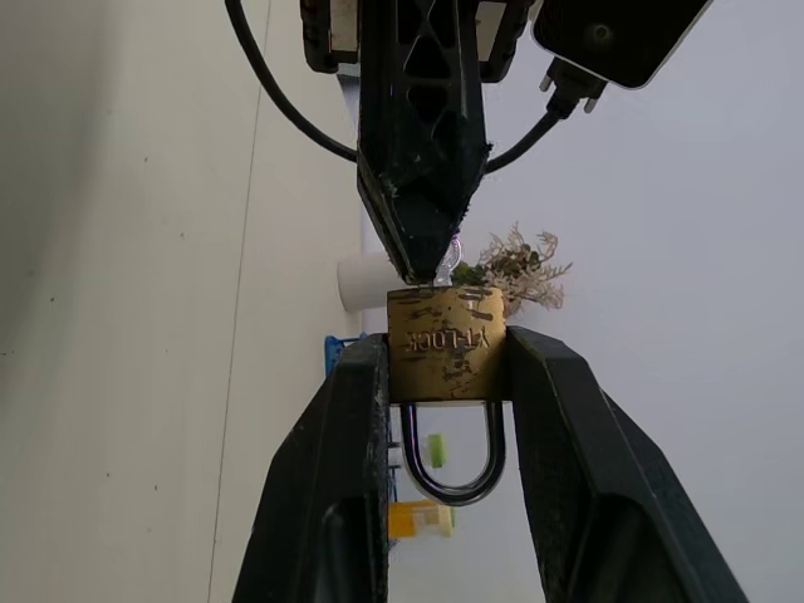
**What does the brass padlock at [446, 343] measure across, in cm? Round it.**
Approx. 2 centimeters

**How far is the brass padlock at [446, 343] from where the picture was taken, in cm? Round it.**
Approx. 10 centimeters

